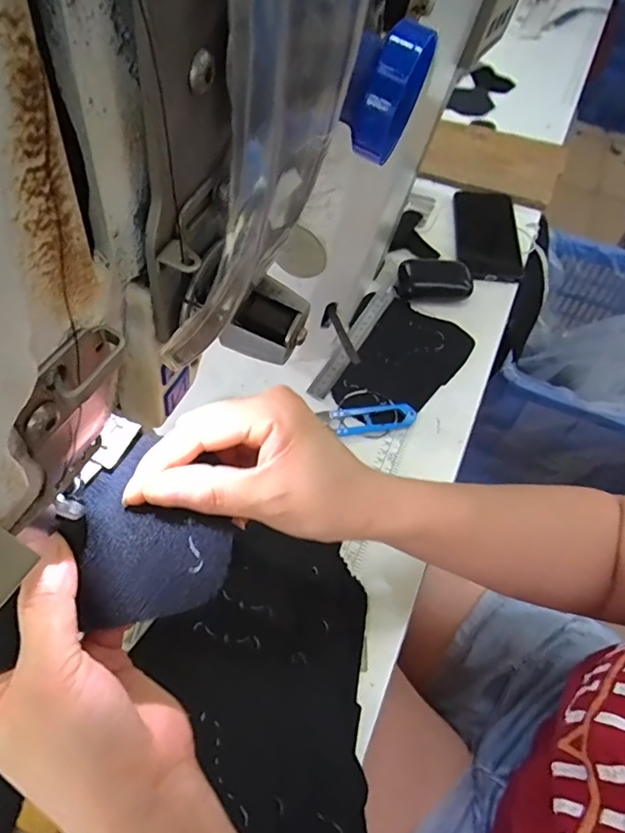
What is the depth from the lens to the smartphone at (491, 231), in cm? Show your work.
Opposite edges: (487, 192), (487, 280)
Real span across the line of sight ≈ 11.7 cm
Span in the image = 280 - 192 = 88 px
Focal length ≈ 510 px
Depth = focal length × real span / span in the image = 510 × 11.7 / 88 = 67.8 cm
